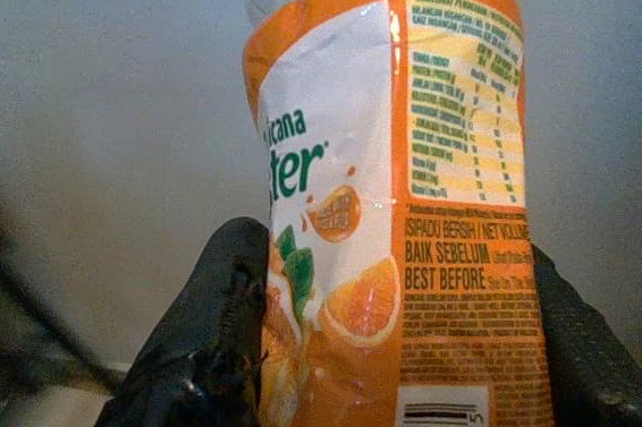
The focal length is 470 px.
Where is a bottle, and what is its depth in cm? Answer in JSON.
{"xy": [405, 368], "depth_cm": 6.1}
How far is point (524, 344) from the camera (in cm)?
6.5
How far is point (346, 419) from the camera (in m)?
0.061
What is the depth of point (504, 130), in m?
0.074
